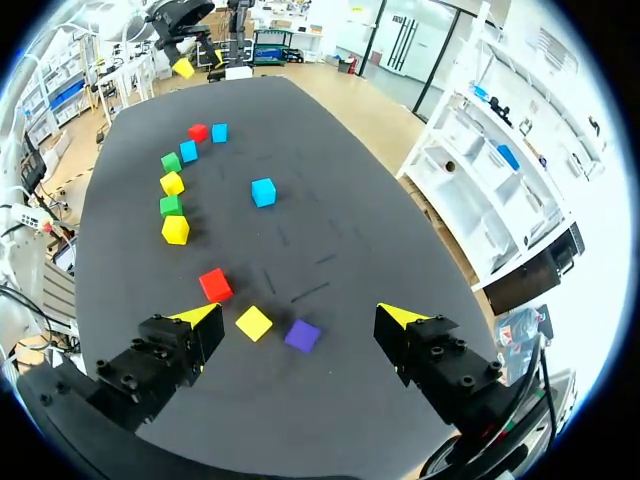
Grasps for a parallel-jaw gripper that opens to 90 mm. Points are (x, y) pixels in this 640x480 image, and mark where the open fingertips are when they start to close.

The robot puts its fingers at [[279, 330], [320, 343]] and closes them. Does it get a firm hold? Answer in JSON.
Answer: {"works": true}

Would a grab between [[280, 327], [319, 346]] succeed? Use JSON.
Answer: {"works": true}

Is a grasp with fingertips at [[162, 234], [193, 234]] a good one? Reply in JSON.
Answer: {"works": true}

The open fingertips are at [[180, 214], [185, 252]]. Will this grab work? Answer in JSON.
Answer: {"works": false, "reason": "blocked"}

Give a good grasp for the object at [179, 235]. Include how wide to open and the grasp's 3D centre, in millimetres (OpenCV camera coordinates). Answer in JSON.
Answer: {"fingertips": [[165, 245], [189, 222]], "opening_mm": 51, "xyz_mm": [-191, 0, 270]}

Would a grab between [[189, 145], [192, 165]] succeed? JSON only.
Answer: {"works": true}

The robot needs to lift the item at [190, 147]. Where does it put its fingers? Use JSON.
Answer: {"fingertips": [[176, 156], [203, 155]]}

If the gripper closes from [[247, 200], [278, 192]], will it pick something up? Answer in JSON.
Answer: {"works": true}

